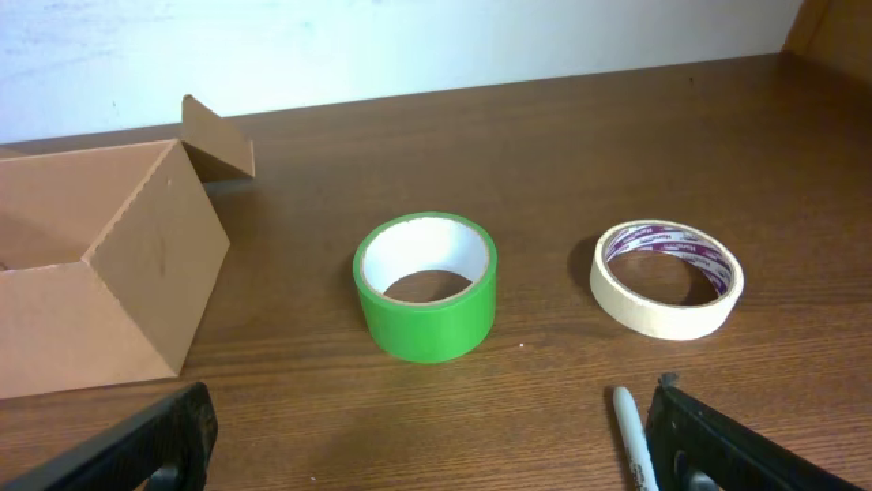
### Is the cream tape roll at column 669, row 278 to the left or right of the green tape roll at column 425, row 284 in the image?
A: left
B: right
B

### The white marker at column 634, row 439 is fixed in place; which horizontal direction should the green tape roll at column 425, row 284 be shifted to reach it?
A: right
B: left
A

### Should the cream tape roll at column 669, row 278 go down or up in the frame in order to reach the white marker at column 634, row 439?
A: down
B: up
A

